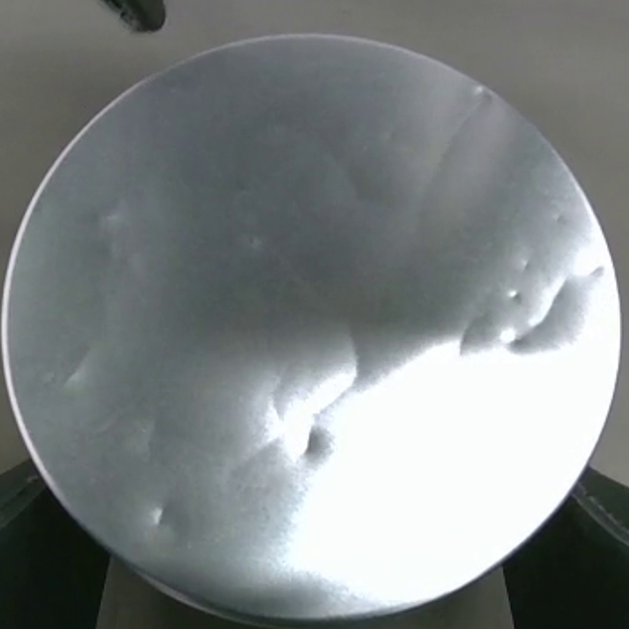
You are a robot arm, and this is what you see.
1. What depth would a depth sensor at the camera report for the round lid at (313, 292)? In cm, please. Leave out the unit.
9.2
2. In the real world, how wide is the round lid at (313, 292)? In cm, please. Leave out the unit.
8.0
